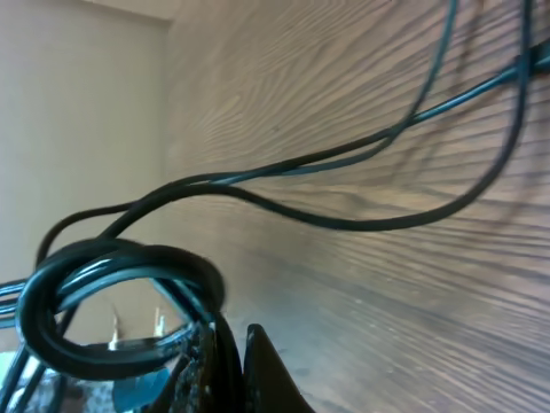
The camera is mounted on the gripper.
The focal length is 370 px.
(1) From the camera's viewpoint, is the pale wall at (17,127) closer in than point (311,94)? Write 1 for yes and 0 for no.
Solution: 0
